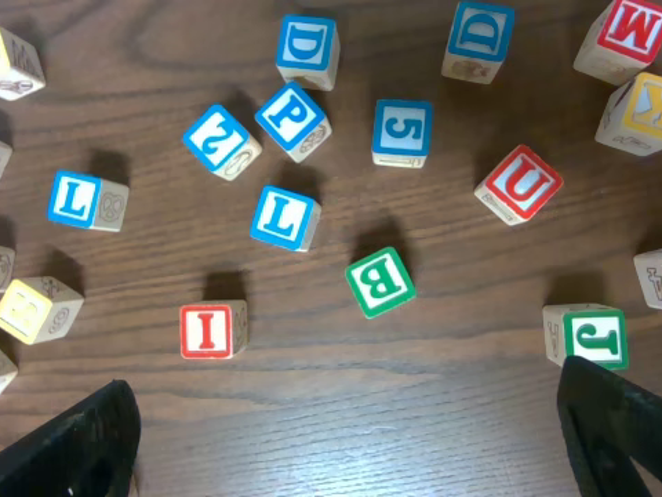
### For the point at 210,50 and the point at 603,46, which is farther from the camera?
The point at 210,50 is the more distant one.

### Estimate the true distance between the point at 196,257 and the point at 582,427.
roughly 0.240 meters

### whether the point at 466,394 is farther from the viewer than the point at 126,410
(Y/N)
Y.

